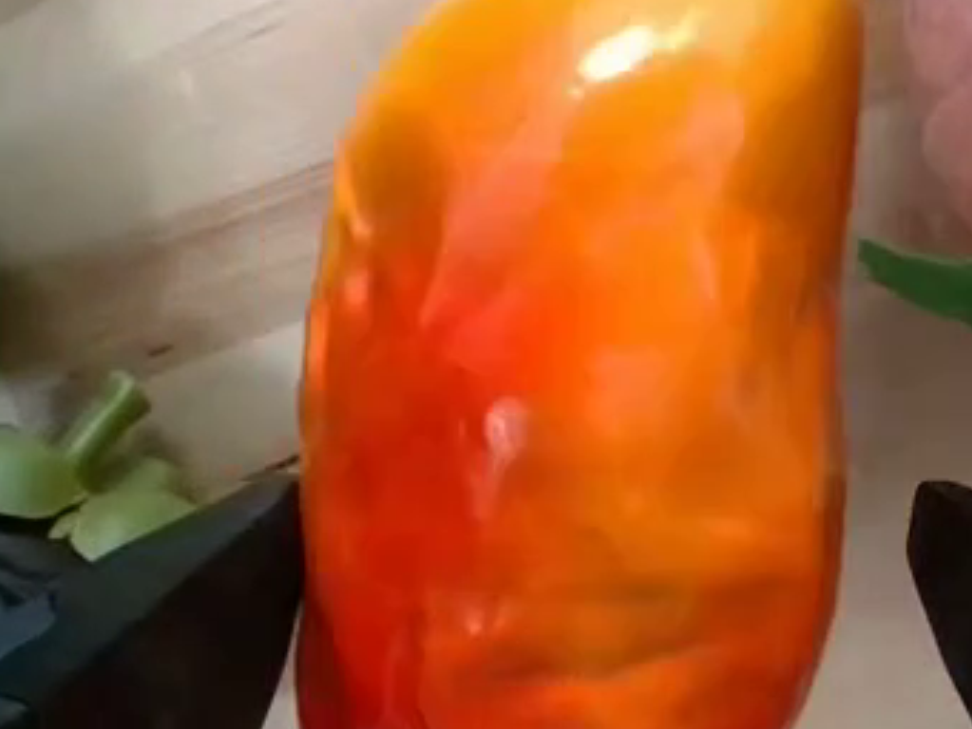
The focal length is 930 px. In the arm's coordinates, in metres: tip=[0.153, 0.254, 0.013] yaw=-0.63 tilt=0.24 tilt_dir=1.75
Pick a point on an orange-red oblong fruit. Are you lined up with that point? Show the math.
Orange-red oblong fruit: pixel (582, 385)
Going straight down, the gripper lands at: (629, 523)
Gap right in the picture ~ -0.001 m
Gap up in the picture ~ 0.024 m
Picture right, in the arm's axes = (cos(yaw), sin(yaw)) = (cos(-0.63), sin(-0.63)) = (0.808, -0.589)
Picture up, in the arm's axes = (-sin(yaw), cos(yaw)) = (0.589, 0.808)
Move = gap right * picture right + gap up * picture up = -0.001 * (0.808, -0.589) + 0.024 * (0.589, 0.808) = (0.013, 0.020) m
Goal = tip + move = (0.153, 0.254) + (0.013, 0.020) = (0.166, 0.274) m
Distance to move = sqrt(0.013**2 + 0.020**2) = 0.024 m
Lined up (within 0.02 m)? 0.024 >= 0.02, so no
